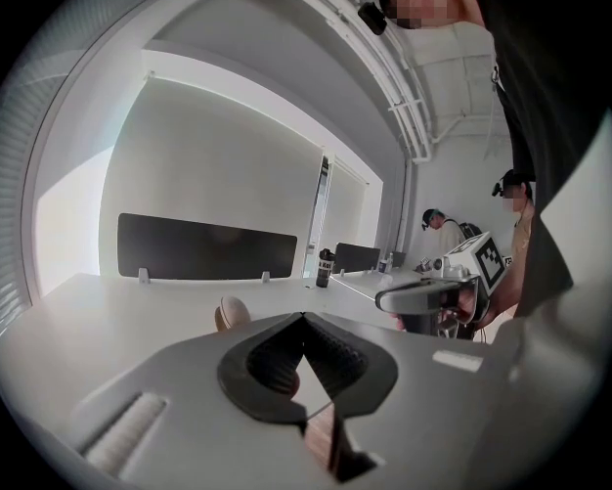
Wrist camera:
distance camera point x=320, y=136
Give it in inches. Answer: 41.3
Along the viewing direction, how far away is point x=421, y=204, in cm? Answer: 278.8
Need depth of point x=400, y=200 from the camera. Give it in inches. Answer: 99.0
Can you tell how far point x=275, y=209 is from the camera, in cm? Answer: 94.0
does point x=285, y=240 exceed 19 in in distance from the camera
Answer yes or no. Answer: Yes
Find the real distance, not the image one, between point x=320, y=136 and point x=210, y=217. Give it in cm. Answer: 103.7
